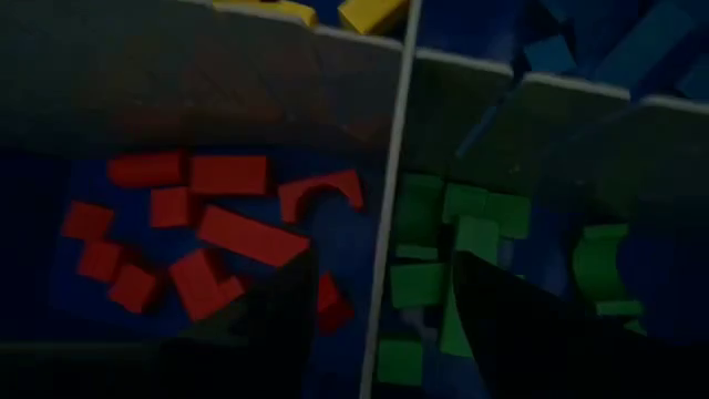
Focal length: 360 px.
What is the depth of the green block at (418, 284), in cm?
24.7
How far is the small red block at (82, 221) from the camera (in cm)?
29.5
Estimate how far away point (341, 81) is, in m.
0.15
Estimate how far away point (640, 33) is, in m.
0.26
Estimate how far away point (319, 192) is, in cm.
28.8
